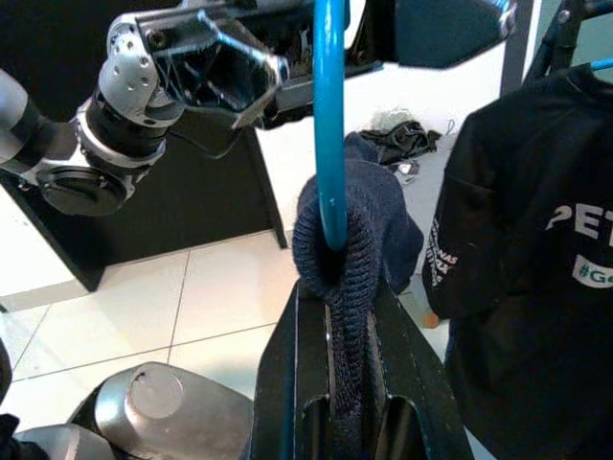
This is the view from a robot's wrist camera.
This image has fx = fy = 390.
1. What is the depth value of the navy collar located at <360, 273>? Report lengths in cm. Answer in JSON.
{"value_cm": 7.2}
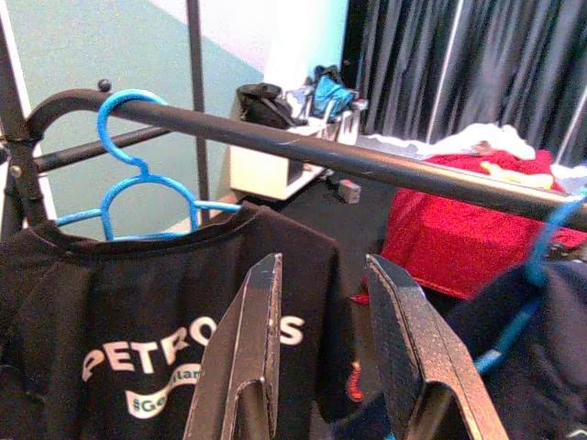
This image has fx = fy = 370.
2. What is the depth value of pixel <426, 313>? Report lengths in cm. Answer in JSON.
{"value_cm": 8.1}
